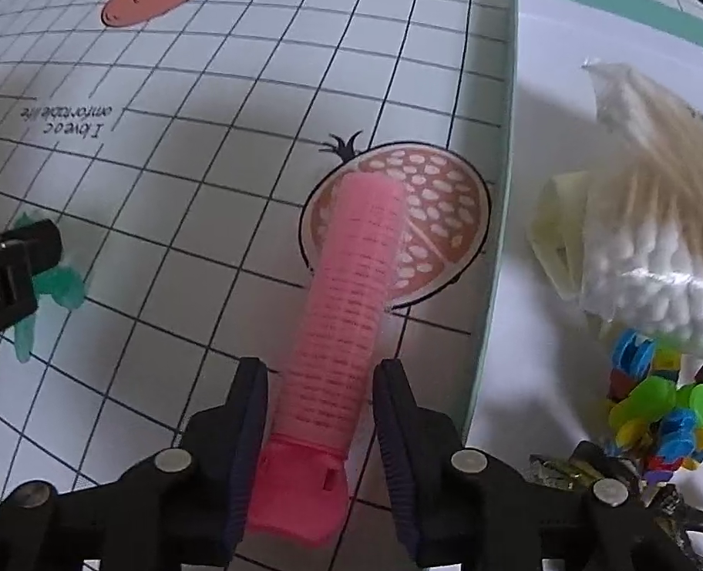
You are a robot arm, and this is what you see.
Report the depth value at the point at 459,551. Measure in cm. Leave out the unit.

6.9

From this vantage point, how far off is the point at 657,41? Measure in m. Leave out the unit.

0.187

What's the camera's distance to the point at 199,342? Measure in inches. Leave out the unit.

5.9

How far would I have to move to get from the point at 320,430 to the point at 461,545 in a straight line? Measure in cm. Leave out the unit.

5.2

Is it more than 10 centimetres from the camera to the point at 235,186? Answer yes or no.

Yes.

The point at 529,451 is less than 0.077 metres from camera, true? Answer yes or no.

No.

